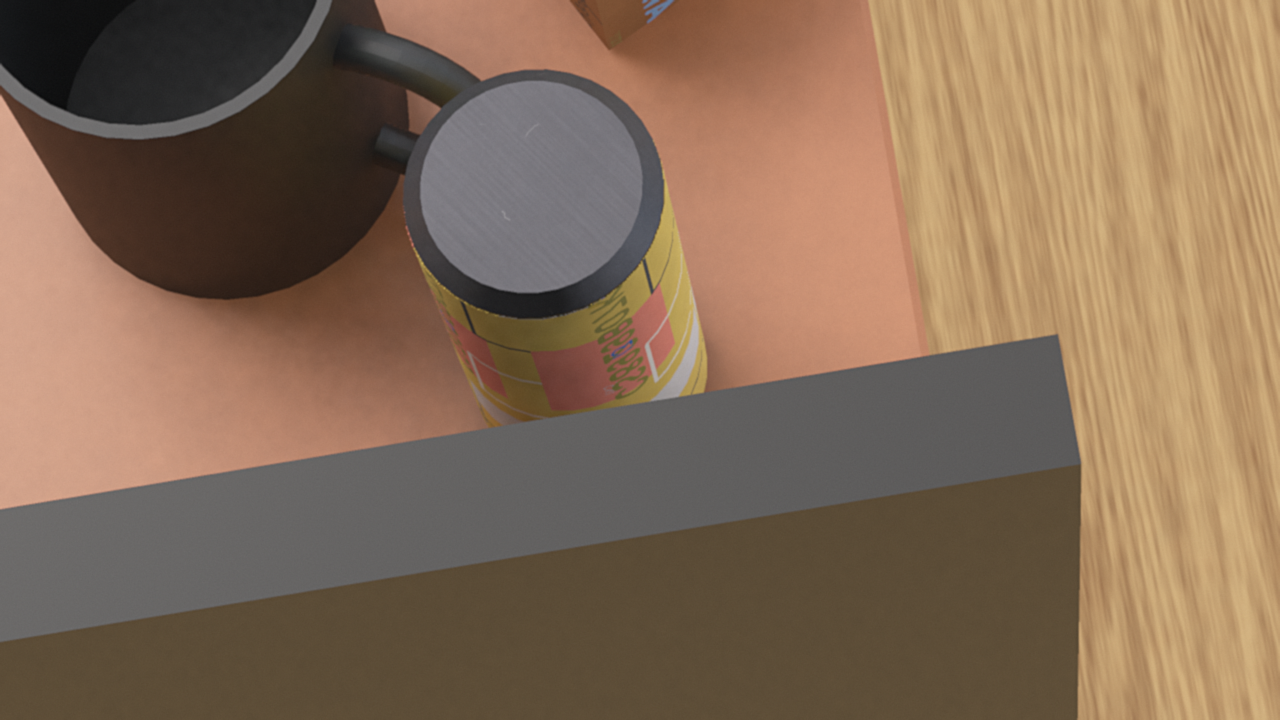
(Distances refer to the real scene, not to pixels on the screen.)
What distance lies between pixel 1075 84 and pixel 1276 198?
0.10 meters

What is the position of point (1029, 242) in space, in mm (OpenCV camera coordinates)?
(168, -51, 2109)

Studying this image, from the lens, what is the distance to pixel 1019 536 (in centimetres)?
74.5

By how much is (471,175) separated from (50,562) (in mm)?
281

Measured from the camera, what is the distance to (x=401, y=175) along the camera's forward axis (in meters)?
1.13

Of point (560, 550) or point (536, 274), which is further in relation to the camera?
point (536, 274)

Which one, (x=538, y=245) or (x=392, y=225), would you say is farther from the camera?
(x=392, y=225)

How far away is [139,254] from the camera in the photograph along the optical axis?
1.10 meters

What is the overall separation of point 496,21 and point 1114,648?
0.96 metres

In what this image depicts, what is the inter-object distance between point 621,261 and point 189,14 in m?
0.20

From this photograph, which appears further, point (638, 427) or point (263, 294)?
point (263, 294)

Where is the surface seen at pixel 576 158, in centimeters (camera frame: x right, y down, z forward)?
(-1.3, -4.1, 98.6)

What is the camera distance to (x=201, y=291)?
112.1cm

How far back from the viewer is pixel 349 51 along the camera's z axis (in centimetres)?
103.7

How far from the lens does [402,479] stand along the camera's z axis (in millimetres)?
719

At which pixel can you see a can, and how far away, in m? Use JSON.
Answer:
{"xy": [553, 249], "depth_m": 0.981}

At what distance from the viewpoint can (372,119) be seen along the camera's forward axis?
1088 mm

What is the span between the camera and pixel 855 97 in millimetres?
1127
